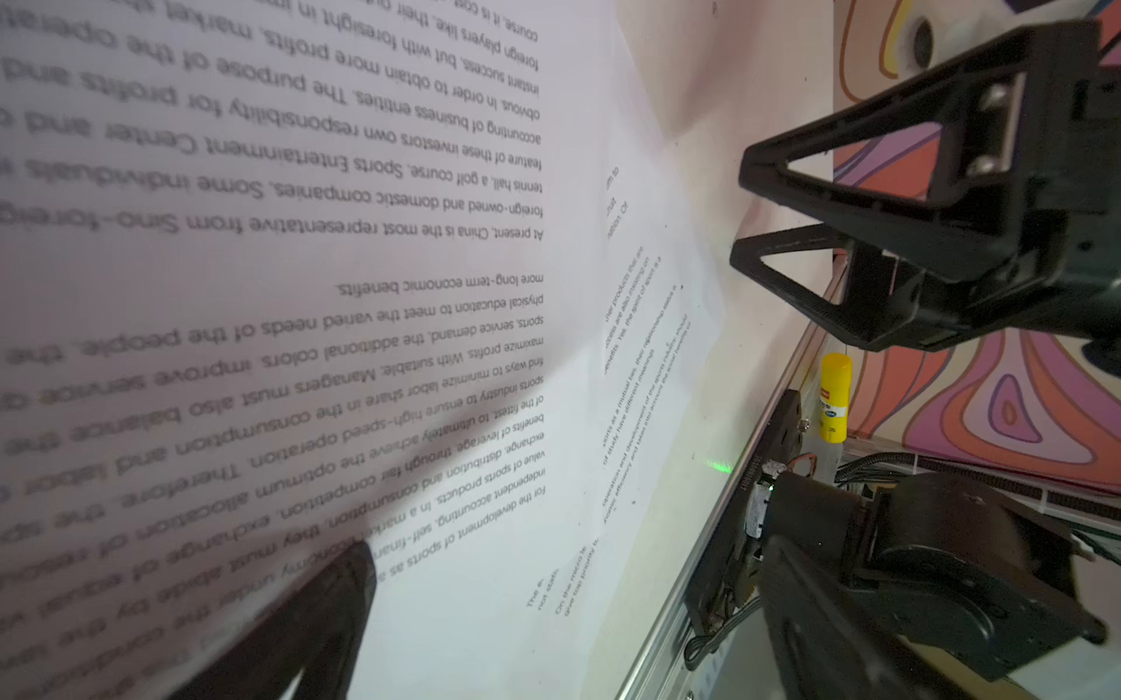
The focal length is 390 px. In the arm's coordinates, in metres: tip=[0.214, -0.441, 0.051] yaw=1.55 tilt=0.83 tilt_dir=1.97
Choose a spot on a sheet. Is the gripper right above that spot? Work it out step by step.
Sheet: at (305, 246)
Spot straight below the gripper: (472, 504)
Gap right in the picture: about -0.037 m
Gap up in the picture: about 0.070 m
Picture right, in the arm's axes = (cos(yaw), sin(yaw)) = (cos(1.55), sin(1.55)) = (0.021, 1.000)
Picture up, in the arm's axes = (-sin(yaw), cos(yaw)) = (-1.000, 0.021)
Move = gap right * picture right + gap up * picture up = -0.037 * (0.021, 1.000) + 0.070 * (-1.000, 0.021) = (-0.071, -0.036) m
New position = tip + move = (0.214, -0.441) + (-0.071, -0.036) = (0.143, -0.477) m
Length of the move = sqrt((-0.071)^2 + (-0.036)^2) = 0.080 m
Lined up (within 0.02 m)? 0.080 >= 0.02, so no
